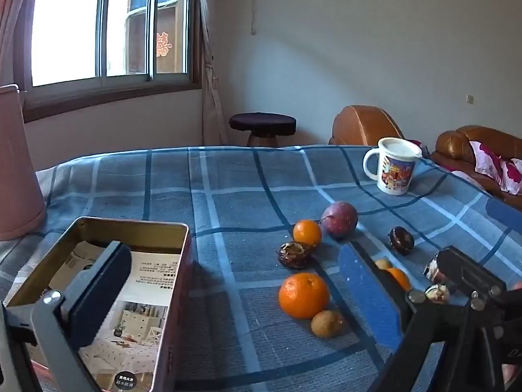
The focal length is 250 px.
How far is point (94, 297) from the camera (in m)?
0.072
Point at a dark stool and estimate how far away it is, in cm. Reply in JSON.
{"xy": [260, 125], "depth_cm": 208.7}
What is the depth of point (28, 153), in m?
0.312
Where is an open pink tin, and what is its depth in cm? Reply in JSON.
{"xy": [176, 342], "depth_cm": 15.9}
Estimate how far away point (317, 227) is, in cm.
30.1
